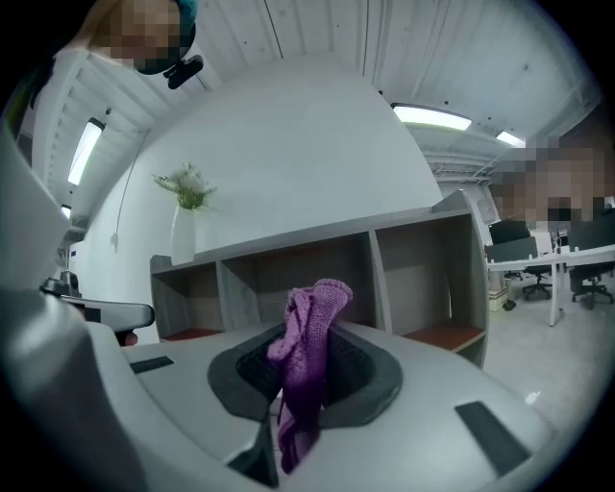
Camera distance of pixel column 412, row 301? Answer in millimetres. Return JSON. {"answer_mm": 323}
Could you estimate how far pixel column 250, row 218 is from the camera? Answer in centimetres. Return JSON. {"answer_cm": 43.2}
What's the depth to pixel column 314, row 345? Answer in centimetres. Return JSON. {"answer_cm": 8.3}
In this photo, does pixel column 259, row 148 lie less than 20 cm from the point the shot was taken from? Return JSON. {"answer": false}
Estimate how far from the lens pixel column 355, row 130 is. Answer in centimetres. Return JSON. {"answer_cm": 44.3}
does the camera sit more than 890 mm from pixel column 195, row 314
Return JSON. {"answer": false}
